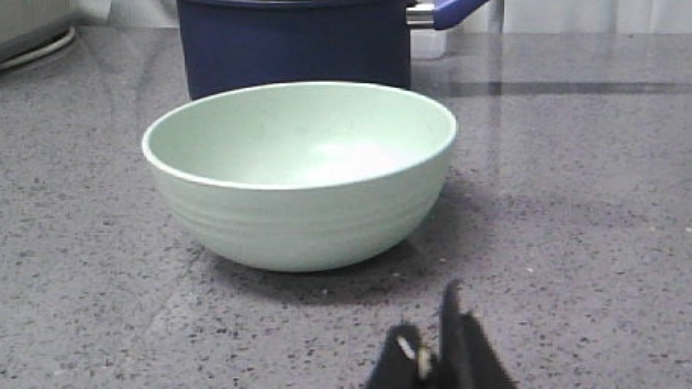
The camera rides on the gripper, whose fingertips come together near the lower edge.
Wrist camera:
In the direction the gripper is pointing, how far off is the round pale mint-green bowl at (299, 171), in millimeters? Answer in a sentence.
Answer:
Projected onto the approach axis, the distance from the fingertips to the round pale mint-green bowl at (299, 171) comes to 265 mm.
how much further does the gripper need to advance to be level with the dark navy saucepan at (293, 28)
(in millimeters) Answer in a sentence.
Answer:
The approach depth from the fingertips to the dark navy saucepan at (293, 28) is about 352 mm.
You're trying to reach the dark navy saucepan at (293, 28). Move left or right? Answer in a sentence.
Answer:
With respect to the fingers, the dark navy saucepan at (293, 28) is located on the left.
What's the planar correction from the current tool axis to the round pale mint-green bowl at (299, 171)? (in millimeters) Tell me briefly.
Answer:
Shift 69 mm left and 63 mm down.
